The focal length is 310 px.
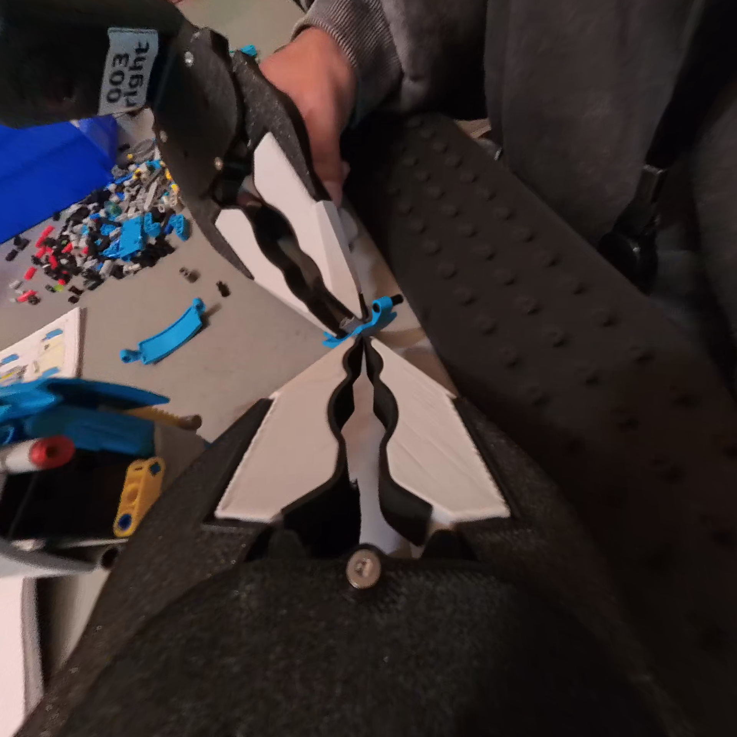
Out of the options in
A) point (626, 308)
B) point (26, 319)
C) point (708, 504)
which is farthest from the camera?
point (26, 319)

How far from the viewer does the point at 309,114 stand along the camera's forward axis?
177 mm

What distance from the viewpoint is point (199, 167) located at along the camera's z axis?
0.173m

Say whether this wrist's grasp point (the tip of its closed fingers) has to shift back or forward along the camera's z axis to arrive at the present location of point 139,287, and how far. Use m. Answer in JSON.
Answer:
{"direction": "forward", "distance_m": 0.130}

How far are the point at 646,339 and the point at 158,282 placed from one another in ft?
1.150

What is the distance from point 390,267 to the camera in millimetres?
209

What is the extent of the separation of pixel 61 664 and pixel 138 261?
289 millimetres

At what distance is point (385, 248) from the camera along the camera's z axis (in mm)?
213

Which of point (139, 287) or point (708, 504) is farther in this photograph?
point (139, 287)

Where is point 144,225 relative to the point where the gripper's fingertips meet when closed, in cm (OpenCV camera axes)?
(-23.3, -13.5, 17.0)

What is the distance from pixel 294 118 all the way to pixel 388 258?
9.1 cm

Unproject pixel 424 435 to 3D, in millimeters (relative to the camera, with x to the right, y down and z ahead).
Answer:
(15, 18, 83)

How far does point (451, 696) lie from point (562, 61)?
229mm

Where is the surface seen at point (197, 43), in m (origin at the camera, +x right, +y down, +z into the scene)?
(-0.080, -0.152, 0.145)

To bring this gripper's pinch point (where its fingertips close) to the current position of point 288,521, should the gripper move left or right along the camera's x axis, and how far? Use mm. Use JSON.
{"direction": "left", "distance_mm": 16}

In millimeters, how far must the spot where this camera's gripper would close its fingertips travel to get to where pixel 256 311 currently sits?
121

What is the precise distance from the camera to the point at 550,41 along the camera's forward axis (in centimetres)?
14.6

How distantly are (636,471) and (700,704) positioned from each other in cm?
6.5

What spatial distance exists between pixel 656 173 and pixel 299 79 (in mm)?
193

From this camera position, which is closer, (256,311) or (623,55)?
(623,55)

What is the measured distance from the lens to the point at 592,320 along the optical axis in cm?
14.7

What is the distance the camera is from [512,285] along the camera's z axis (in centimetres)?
16.6

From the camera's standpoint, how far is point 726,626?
95 mm

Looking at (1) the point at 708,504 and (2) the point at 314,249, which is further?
(2) the point at 314,249

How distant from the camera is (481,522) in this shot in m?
0.063

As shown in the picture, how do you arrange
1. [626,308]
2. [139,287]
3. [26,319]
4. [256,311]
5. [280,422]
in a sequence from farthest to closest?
[26,319]
[139,287]
[256,311]
[626,308]
[280,422]

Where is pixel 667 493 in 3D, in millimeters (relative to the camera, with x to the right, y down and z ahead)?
(109, 45, 113)
